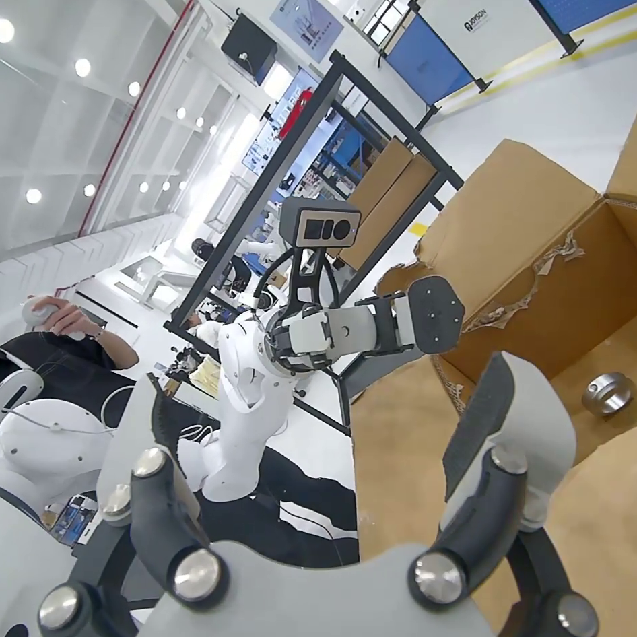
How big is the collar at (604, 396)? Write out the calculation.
Actual size ~ 5.1 cm
Edges: (590, 411), (625, 376)
Apparent size = sqrt((625 - 590)**2 + (411 - 376)**2) = 49 px
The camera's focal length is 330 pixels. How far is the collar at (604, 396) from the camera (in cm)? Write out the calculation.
Depth = focal length * actual size / apparent size = 330 * 5.1 / 49 = 34.3 cm
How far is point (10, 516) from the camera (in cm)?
29.2
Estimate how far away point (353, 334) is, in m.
0.269
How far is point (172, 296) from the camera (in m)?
4.292
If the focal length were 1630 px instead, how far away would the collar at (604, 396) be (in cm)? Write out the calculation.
Depth = focal length * actual size / apparent size = 1630 * 5.1 / 49 = 169.7 cm
